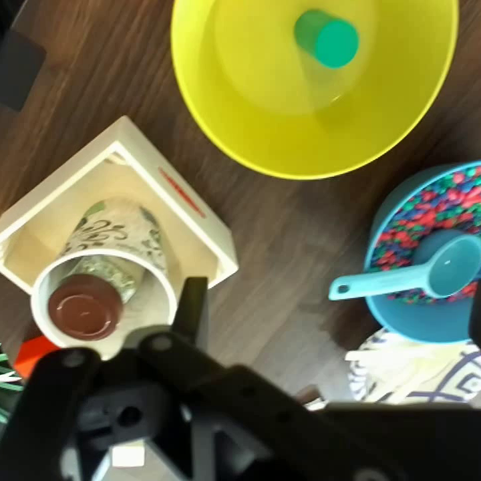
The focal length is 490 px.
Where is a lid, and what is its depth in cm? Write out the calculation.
Location: (84, 302)
Edges: (53, 291), (117, 323)
Size in the image = √((117 − 53)² + (323 − 291)²) = 72 px
Real size ≈ 4.2 cm
Distance from the camera = focal length × real size / size in the image = 490 × 4.2 / 72 = 28.6 cm
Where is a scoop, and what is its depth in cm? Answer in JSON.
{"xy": [443, 269], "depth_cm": 41.5}
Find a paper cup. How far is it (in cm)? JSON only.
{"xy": [117, 231], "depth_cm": 32.7}
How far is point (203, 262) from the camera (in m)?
0.438
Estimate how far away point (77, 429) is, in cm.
8.9
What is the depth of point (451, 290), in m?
0.426
